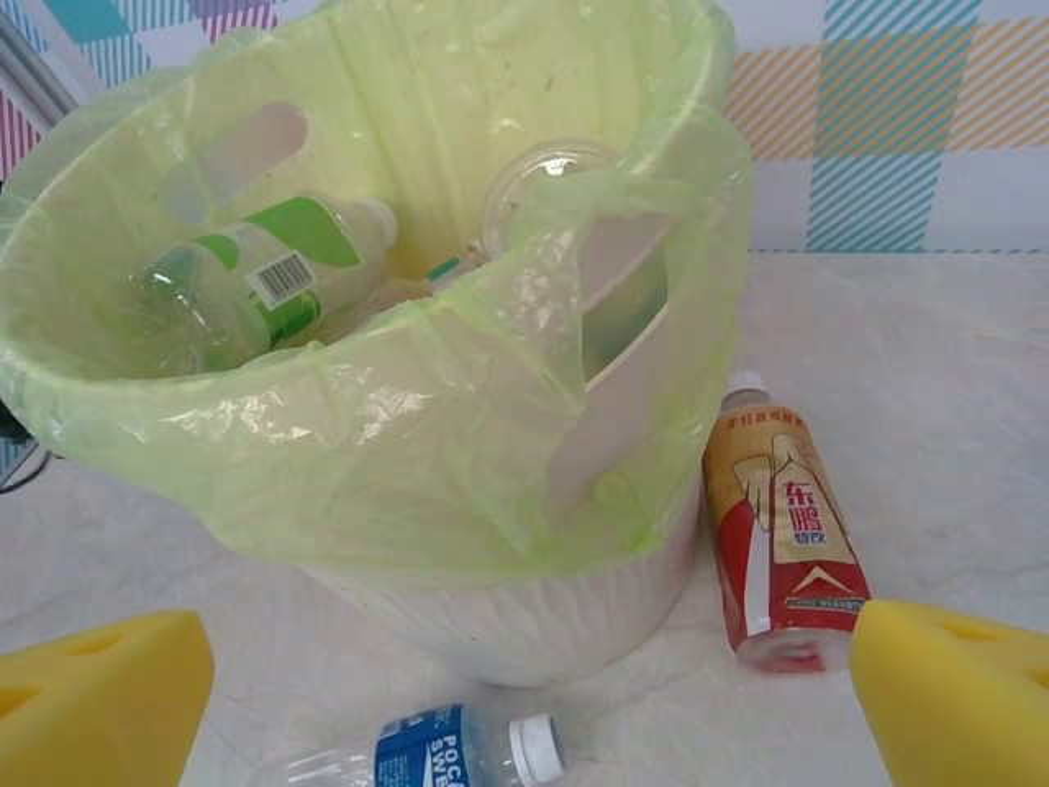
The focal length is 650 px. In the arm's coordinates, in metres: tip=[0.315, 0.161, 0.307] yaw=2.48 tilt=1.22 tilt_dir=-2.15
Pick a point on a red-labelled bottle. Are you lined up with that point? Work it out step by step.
Red-labelled bottle: at (795, 591)
Going straight down, the gripper lands: below the image
Gap right in the image ≈ 0.082 m
Gap up in the image ≈ 0.105 m
Image right, in the arm's axes = (cos(yaw), sin(yaw)) = (cos(2.48), sin(2.48)) = (-0.789, 0.614)
Image up, in the arm's axes = (-sin(yaw), cos(yaw)) = (-0.614, -0.789)
Move = gap right × image right + gap up × image up = 0.082 × (-0.789, 0.614) + 0.105 × (-0.614, -0.789) = (-0.129, -0.032) m
New position = tip + move = (0.315, 0.161) + (-0.129, -0.032) = (0.186, 0.129) m
Distance to move = √((-0.129)² + (-0.032)²) = 0.133 m
Lined up (within 0.02 m)? 0.133 ≥ 0.02, so no
